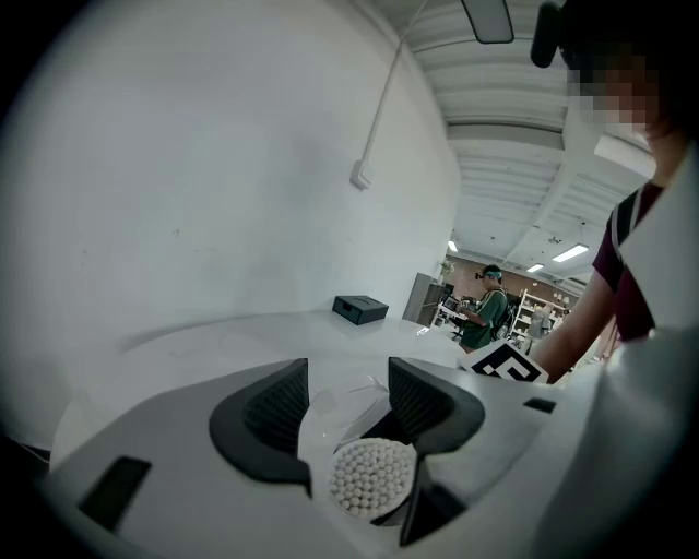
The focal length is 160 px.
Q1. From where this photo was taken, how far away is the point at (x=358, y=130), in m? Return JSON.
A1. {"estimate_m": 0.529}

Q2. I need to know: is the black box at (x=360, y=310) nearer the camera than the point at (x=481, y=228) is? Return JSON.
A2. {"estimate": true}

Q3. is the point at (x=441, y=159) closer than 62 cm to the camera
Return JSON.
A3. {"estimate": false}

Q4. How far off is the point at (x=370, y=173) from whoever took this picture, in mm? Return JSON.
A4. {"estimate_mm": 602}

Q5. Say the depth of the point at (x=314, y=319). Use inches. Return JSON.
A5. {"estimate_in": 23.4}

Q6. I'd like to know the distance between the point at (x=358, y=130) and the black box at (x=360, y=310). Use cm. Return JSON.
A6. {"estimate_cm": 73.6}

